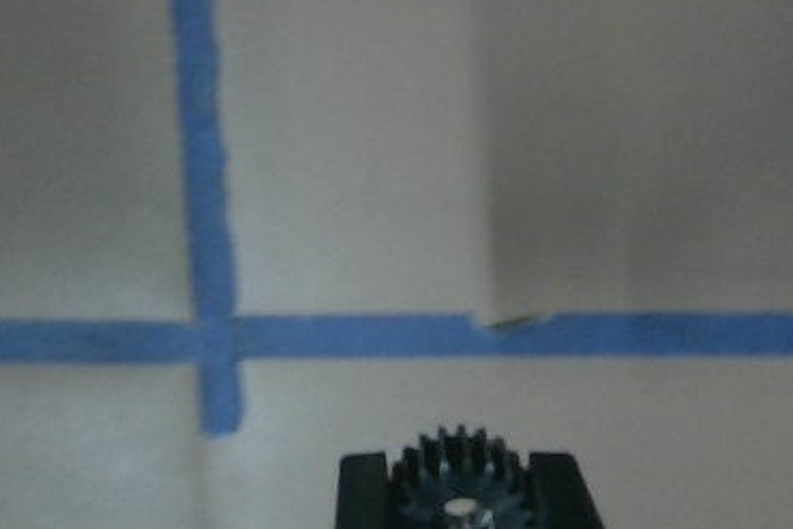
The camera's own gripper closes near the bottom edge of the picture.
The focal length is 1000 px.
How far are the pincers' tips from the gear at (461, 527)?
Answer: Estimated at 0.6 inches.
